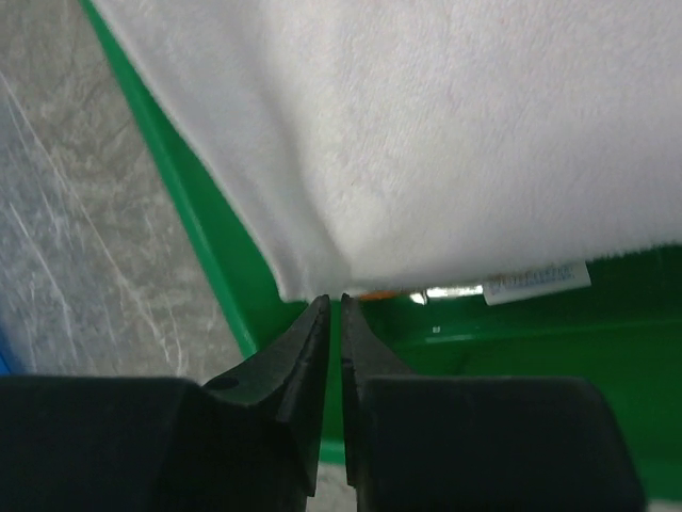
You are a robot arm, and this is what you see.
* **forward distance from the fingertips along the gripper's axis to the white towel seen at (394,144):** 0.6 inches
* **which closer to hand, the white tag seen at (534,283) or the green tray seen at (612,333):** the white tag
* **lateral correction for the white towel seen at (394,144):** right
